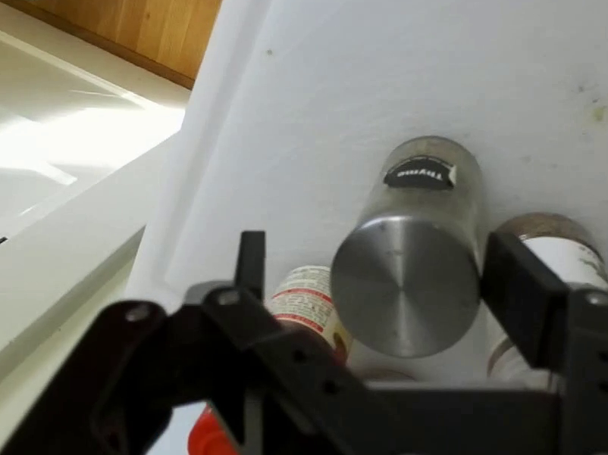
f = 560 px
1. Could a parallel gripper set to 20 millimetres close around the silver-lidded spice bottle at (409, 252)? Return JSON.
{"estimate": false}
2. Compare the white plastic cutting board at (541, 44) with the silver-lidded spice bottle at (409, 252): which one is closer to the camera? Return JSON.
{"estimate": "silver-lidded spice bottle"}
